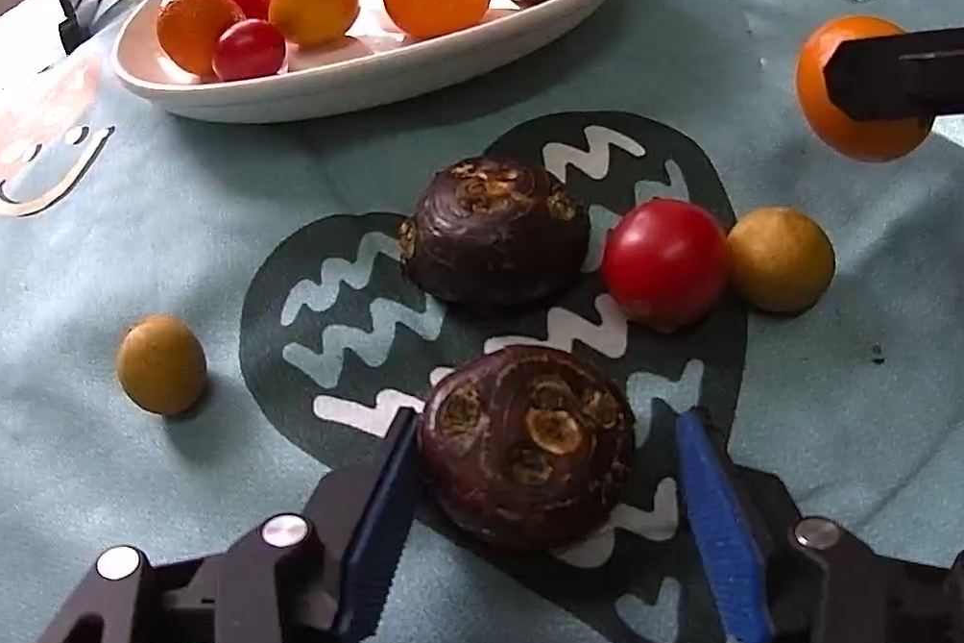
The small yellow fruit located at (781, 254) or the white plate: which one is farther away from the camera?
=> The more distant is the white plate.
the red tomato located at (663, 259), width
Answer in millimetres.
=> About 30 mm, judging by the image.
